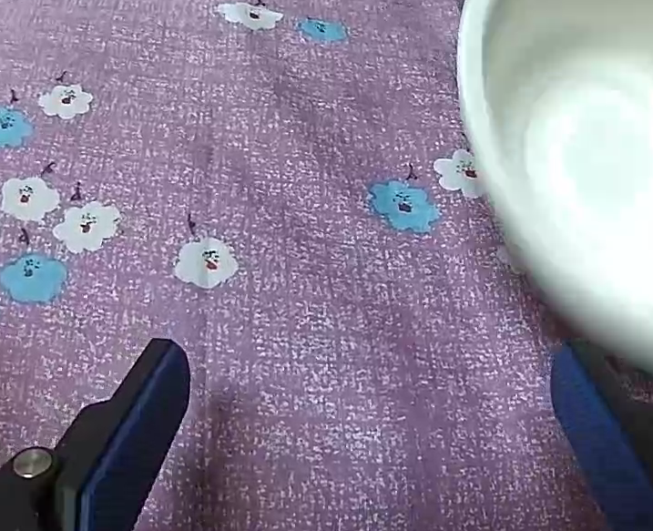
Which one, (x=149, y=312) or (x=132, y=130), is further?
(x=132, y=130)

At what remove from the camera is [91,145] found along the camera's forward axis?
0.588ft

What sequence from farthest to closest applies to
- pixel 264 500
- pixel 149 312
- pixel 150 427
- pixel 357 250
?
pixel 357 250 → pixel 149 312 → pixel 264 500 → pixel 150 427

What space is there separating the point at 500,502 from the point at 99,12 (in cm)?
24.3

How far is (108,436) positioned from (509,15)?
16.7cm

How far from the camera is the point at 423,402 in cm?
15.3

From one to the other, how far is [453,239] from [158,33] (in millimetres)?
148

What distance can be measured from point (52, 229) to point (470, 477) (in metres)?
0.14

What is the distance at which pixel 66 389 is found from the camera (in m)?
0.14

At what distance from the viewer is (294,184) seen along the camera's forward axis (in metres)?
0.19

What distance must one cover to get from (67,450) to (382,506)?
8.4 cm

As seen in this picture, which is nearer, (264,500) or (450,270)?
(264,500)

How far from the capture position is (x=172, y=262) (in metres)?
0.16

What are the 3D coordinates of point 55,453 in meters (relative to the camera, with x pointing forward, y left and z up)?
(0.081, 0.045, -0.032)

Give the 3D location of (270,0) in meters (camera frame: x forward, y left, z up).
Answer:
(0.240, 0.028, 0.123)

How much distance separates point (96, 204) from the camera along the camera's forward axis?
168 millimetres

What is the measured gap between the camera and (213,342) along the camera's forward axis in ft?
0.50

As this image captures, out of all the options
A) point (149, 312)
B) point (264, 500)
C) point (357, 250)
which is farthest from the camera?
point (357, 250)

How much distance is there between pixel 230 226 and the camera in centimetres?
17.3

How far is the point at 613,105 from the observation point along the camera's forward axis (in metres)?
0.19

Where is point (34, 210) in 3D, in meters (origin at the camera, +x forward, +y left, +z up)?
(0.162, 0.094, 0.015)

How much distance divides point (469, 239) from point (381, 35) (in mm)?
112

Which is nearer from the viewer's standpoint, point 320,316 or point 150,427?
point 150,427
